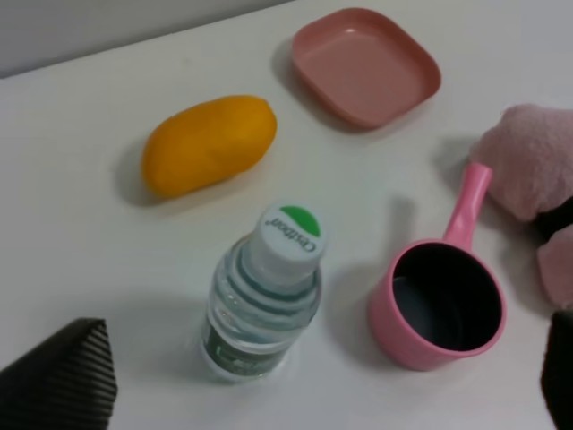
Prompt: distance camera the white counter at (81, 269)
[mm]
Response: The white counter at (81, 269) sits about 362mm away.

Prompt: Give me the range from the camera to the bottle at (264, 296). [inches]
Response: 10.4in from the camera.

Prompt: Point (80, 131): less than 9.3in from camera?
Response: no

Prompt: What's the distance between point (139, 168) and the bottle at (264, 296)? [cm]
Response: Best guess: 19.0cm.

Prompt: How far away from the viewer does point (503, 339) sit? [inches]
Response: The depth is 15.4in.

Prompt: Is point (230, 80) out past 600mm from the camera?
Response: no

